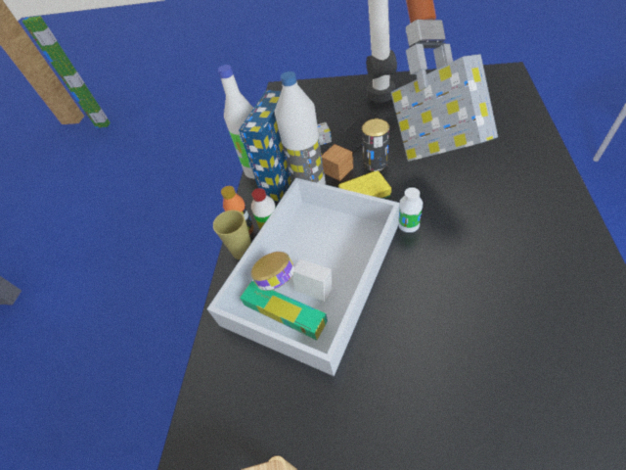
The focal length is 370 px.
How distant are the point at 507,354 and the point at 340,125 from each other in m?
0.771

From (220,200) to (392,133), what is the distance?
1531 millimetres

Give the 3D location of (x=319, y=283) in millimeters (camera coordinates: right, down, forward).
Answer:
(13, 96, 739)

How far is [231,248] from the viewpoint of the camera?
2.740 feet

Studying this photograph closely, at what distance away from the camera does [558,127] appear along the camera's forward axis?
7.818 ft

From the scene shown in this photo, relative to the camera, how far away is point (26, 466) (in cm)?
155.0

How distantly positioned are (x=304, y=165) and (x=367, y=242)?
0.234 meters

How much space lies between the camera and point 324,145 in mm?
1096

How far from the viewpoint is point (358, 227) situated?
887mm

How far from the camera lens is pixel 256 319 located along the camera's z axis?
30.44 inches

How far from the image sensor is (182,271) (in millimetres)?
2067

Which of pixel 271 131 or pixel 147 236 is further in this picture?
pixel 147 236

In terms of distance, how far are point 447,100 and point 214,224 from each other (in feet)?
1.850

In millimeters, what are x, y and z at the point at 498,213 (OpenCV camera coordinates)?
(428, -49, 862)

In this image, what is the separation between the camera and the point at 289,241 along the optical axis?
35.00 inches

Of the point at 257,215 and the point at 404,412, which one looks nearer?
the point at 404,412

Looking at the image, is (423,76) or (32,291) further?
(32,291)
